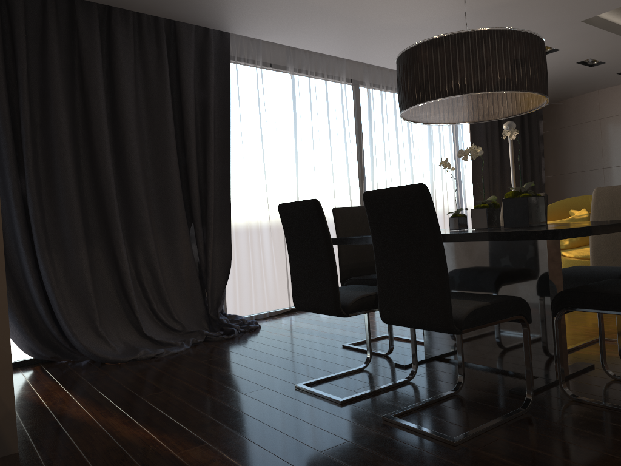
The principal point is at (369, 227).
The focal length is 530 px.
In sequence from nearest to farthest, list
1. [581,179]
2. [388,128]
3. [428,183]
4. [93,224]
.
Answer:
[93,224], [388,128], [428,183], [581,179]

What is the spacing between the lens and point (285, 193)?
5.37 m

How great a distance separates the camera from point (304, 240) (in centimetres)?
261

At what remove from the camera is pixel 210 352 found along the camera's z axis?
3788 millimetres

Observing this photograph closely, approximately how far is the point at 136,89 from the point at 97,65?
35cm

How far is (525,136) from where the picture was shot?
7990mm

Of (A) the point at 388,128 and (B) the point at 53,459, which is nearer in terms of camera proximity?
(B) the point at 53,459

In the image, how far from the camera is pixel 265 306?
5073 millimetres

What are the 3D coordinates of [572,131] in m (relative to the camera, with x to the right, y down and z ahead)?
(3.02, -1.42, 7.93)

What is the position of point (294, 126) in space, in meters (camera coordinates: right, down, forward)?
(-0.75, -1.02, 5.37)

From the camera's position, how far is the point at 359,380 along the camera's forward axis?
285 centimetres

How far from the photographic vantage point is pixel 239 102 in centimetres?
496

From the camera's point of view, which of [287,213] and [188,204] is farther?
[188,204]

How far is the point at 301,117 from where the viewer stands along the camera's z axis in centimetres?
556

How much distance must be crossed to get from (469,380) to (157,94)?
10.6ft

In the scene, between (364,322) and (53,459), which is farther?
(364,322)

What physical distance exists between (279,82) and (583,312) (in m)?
3.53

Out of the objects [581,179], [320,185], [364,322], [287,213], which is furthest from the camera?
[581,179]

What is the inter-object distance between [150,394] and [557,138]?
23.2 ft

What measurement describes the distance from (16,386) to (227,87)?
2.79 meters

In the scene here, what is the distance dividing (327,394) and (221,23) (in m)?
3.10

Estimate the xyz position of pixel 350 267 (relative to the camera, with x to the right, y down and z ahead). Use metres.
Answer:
(-0.13, 0.28, 3.68)

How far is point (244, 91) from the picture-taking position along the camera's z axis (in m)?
5.05
